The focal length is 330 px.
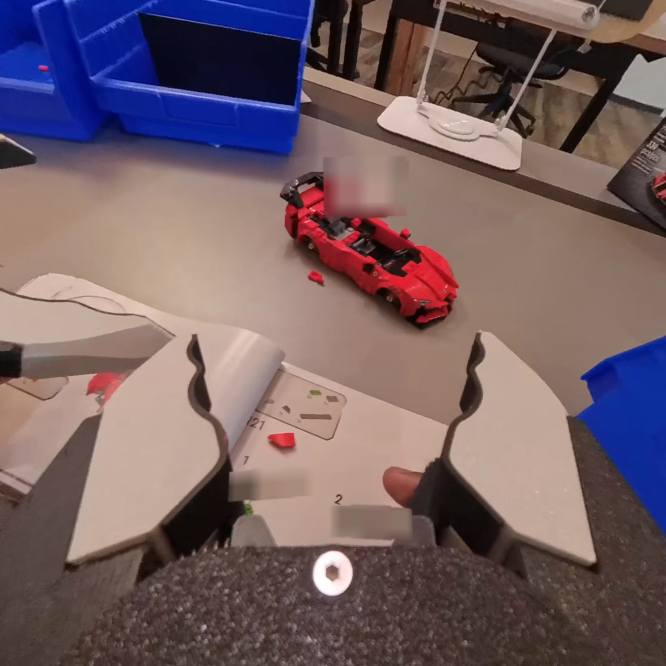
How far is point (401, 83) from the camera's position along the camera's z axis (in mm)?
2364

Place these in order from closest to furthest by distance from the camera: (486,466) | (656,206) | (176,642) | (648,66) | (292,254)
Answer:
(176,642) → (486,466) → (292,254) → (656,206) → (648,66)

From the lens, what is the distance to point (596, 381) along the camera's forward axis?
21.4 cm

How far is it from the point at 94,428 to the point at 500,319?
300 mm

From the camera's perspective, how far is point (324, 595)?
0.151 ft

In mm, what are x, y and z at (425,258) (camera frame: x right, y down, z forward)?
(82, -65, 290)

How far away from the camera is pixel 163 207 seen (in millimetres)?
322

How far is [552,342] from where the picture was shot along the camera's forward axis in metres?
0.283

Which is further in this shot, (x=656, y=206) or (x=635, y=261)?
(x=656, y=206)

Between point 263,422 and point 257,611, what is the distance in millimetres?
162

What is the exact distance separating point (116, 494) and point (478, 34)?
1.888 m

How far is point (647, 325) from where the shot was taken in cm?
31.5

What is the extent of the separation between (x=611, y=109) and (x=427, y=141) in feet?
14.268

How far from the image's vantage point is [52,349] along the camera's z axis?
11.0cm

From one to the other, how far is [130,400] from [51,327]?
0.053m

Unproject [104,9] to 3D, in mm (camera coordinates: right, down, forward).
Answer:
(-232, -327, 353)

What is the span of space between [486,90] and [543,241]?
335.4 centimetres

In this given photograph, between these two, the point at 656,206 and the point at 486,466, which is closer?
the point at 486,466

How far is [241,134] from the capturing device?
0.381 meters

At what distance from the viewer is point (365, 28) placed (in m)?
3.698

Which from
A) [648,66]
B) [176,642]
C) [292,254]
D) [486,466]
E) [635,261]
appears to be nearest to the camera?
[176,642]

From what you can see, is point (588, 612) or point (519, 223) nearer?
point (588, 612)

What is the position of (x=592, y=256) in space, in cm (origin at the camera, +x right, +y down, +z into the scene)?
(30.3, -8.8, 37.8)
